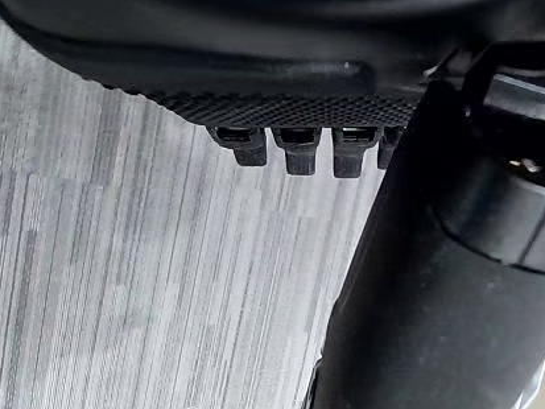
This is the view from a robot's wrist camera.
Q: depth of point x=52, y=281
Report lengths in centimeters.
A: Approximately 67.7 cm.
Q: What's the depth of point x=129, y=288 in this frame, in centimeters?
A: Approximately 76.1 cm.
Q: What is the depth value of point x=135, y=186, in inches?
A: Approximately 28.6 in.
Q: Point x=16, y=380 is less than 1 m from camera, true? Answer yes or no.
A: Yes.
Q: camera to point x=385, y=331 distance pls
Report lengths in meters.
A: Approximately 0.081 m.
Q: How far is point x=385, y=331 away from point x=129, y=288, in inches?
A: Approximately 29.2 in.
